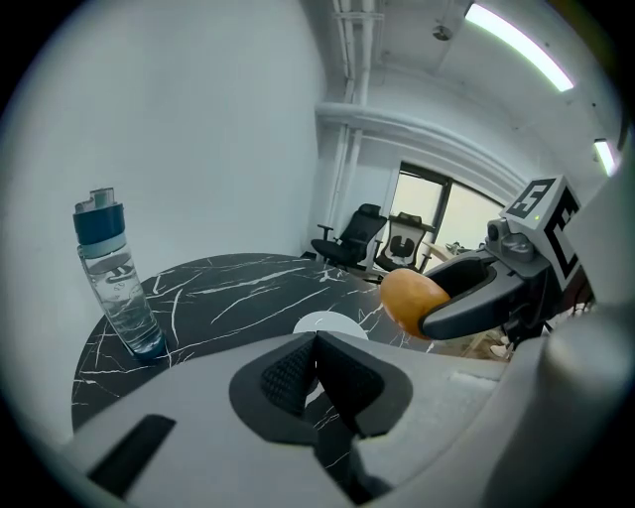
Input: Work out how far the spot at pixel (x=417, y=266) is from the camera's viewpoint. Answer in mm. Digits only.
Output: 1846
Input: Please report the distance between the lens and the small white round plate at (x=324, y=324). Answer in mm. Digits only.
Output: 311
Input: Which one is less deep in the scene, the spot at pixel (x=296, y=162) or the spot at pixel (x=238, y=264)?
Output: spot at pixel (x=238, y=264)
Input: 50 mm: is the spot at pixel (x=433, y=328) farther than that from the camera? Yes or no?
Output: Yes
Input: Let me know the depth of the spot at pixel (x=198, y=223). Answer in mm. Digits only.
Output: 539
